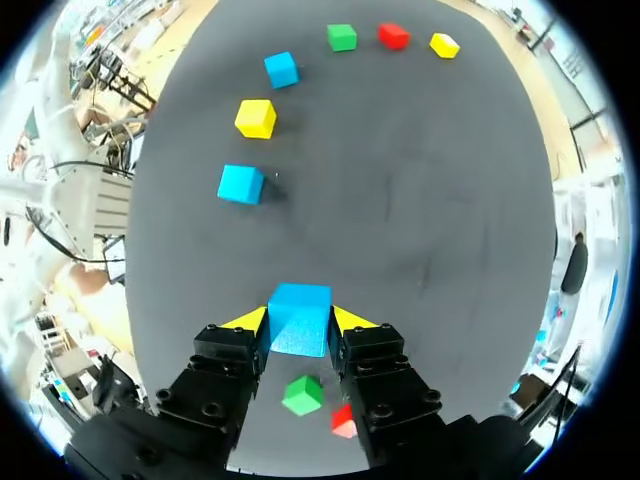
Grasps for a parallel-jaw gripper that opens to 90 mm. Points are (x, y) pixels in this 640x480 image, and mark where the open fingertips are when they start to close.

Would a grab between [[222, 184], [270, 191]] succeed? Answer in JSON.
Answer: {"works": true}

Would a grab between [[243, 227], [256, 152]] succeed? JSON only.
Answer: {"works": true}

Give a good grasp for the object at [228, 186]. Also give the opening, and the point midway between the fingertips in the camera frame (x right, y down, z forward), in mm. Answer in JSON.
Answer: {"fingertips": [[237, 214], [250, 162]], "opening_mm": 54, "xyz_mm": [-59, -44, 197]}

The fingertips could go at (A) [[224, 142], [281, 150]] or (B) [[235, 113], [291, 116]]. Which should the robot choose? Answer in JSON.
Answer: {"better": "B", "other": "slips"}

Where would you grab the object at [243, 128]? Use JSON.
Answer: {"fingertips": [[228, 125], [293, 124]]}

